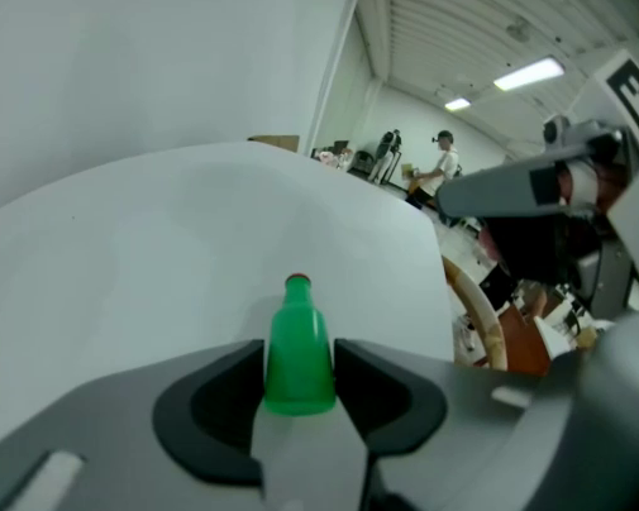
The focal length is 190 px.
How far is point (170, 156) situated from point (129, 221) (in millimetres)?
266

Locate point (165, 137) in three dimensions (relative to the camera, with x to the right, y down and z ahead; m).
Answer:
(-0.444, -0.350, 0.393)

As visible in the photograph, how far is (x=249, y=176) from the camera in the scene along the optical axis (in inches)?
12.29

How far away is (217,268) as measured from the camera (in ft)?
0.473

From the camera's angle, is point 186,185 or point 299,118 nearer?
point 186,185

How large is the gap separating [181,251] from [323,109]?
171.4 cm

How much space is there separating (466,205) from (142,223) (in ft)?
0.924

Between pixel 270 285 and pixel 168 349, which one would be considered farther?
pixel 270 285

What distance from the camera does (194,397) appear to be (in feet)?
0.135

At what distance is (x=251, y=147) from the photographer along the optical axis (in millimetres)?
489

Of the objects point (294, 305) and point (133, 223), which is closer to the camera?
point (294, 305)

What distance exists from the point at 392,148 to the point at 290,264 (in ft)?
16.846

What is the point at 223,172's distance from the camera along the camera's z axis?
0.296m

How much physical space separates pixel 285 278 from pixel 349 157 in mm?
4622

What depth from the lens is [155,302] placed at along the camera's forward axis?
102 mm

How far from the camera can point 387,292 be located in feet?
0.622

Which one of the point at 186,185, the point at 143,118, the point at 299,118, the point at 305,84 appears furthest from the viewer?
the point at 299,118

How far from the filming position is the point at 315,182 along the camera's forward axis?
0.379 meters

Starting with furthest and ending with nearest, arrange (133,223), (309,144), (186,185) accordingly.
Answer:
(309,144) > (186,185) > (133,223)

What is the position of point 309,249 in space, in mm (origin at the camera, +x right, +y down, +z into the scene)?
(-11, -6, 203)

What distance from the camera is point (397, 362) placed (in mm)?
69

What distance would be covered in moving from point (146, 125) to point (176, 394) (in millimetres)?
632

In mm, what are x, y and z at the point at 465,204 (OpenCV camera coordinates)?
(95, -32, 108)
